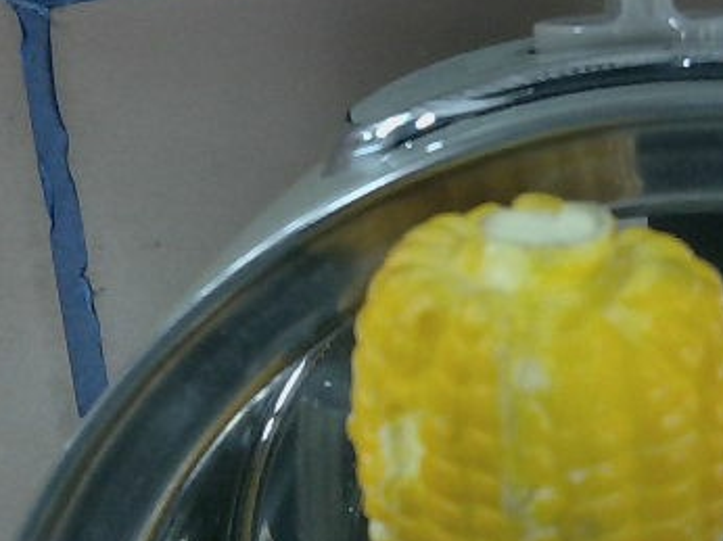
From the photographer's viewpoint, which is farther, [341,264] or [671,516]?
[341,264]

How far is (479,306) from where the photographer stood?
0.395 ft

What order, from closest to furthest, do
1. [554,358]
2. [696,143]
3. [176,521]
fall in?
[554,358], [696,143], [176,521]

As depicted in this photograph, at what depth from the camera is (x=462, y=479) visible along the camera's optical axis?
12.2cm

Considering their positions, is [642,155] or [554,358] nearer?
[554,358]

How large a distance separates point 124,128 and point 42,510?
146 millimetres

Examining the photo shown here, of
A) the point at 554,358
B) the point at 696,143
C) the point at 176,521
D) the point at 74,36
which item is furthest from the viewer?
the point at 74,36

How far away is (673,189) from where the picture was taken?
14.3cm

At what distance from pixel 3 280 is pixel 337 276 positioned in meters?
0.173

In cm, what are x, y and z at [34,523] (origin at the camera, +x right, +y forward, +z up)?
(-4.9, 15.4, -3.8)

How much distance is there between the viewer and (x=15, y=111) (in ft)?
0.917

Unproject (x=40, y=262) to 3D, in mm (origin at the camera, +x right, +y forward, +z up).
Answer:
(-91, 287, 3)

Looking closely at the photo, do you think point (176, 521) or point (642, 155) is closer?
point (642, 155)

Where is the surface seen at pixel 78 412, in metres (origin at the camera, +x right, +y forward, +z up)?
(-0.082, 0.295, -0.041)

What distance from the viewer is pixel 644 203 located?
0.144m

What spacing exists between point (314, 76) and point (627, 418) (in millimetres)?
174

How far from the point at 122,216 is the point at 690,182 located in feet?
0.599

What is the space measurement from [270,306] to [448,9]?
0.470 feet

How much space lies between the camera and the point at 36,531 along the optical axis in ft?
0.506

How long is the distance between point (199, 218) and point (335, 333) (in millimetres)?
134

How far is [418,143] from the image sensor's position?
14.4 cm

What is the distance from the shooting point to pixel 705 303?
123mm

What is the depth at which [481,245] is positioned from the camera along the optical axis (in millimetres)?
126
